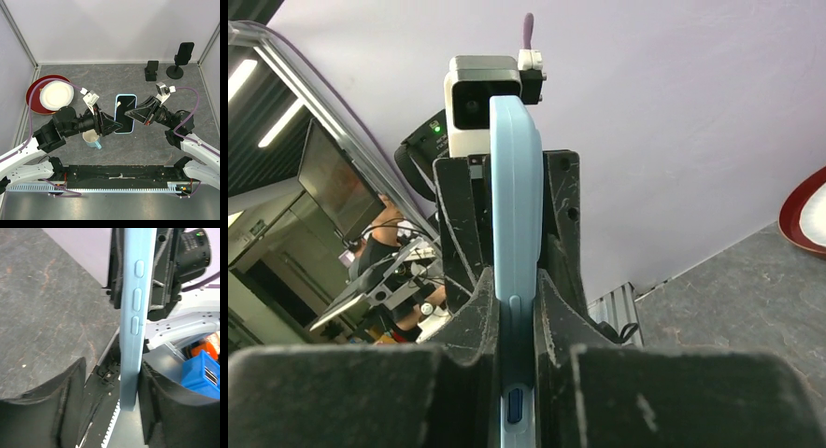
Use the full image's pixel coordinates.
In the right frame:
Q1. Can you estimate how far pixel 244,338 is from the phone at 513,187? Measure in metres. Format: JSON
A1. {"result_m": 5.26}

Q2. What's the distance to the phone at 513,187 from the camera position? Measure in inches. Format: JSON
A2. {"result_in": 4}

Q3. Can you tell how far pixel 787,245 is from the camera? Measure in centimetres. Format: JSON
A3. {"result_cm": 60}

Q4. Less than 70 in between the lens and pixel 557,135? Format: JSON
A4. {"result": true}

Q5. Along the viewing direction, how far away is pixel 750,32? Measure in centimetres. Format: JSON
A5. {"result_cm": 63}

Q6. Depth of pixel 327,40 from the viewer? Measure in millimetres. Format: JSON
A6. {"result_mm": 748}

